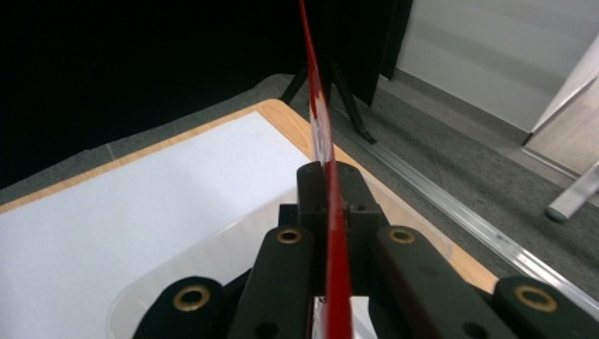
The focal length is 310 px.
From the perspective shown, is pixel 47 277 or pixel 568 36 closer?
pixel 47 277

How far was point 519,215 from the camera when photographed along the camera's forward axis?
45.54 inches

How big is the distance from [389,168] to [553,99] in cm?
70.9

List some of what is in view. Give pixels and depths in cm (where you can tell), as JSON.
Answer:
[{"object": "bin", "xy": [212, 262], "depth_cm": 25.3}, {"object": "packet", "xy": [322, 134]}]

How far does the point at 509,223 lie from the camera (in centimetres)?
113.2

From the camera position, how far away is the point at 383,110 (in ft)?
5.26

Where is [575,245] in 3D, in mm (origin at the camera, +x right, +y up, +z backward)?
(977, -264, -1073)

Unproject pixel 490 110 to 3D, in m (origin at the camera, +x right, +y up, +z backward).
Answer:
(0.923, 0.285, -1.459)

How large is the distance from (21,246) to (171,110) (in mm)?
1164

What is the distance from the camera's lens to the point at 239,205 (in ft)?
1.25

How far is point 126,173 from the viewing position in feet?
1.36

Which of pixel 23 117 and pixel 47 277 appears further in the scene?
pixel 23 117

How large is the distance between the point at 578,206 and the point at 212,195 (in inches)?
54.49

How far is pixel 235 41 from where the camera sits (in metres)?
1.39

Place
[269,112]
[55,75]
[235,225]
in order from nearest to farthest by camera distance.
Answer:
[235,225]
[269,112]
[55,75]

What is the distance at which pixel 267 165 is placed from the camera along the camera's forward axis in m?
0.43

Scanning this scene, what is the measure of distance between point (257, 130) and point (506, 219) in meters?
1.11

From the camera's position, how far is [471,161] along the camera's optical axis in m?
1.35
